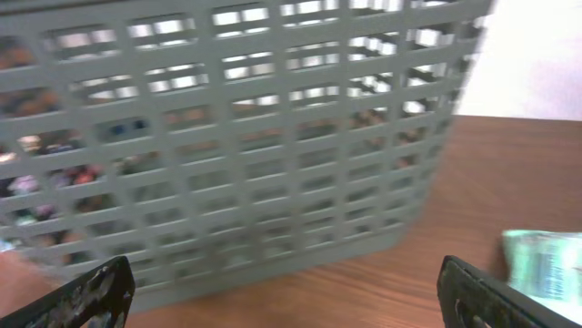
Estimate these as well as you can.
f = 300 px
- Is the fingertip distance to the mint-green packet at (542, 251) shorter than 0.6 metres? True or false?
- true
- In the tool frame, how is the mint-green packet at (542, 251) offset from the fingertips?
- 0.215 metres to the right, 0.100 metres down and 0.124 metres forward
